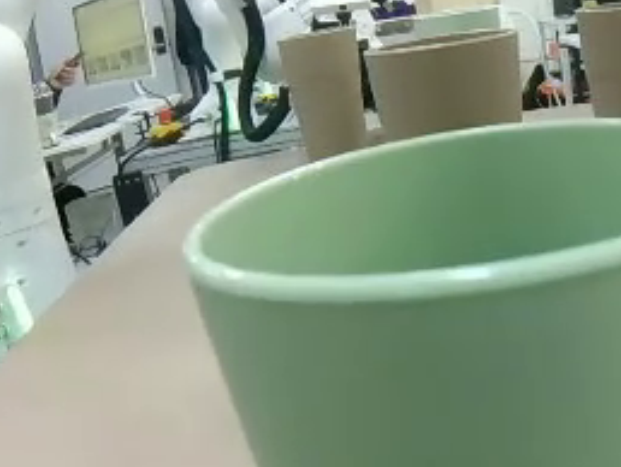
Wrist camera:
Input: Give me the range from the camera to point [569, 463].
[A] 3.1 in [B] 1.7 in
Output: [A] 3.1 in
Input: please estimate depth for point [578, 460]
[A] 0.7 in [B] 1.5 in [C] 0.3 in [D] 3.1 in
Output: [D] 3.1 in
Input: Does point [581, 261] lie beyond 1.3 in of the camera?
[A] Yes [B] No
Output: [A] Yes
Input: Not the pixel distance, the real one: how far is point [578, 460] from point [610, 22]?
[A] 12.1 in [B] 21.3 in
Output: [B] 21.3 in
Input: Measure how far point [237, 186] and point [569, 463] are from each other.
[A] 74.9 in [B] 38.5 in
Output: [B] 38.5 in
Input: Check whether the distance from the camera to point [509, 340] is below 1.5 in.
[A] Yes [B] No
Output: [B] No
Input: Under 24 in from the camera, point [237, 186]?
[A] Yes [B] No
Output: [B] No
Input: Which is the far one, point [379, 309] or point [610, 22]?
[A] point [610, 22] [B] point [379, 309]
Output: [A] point [610, 22]
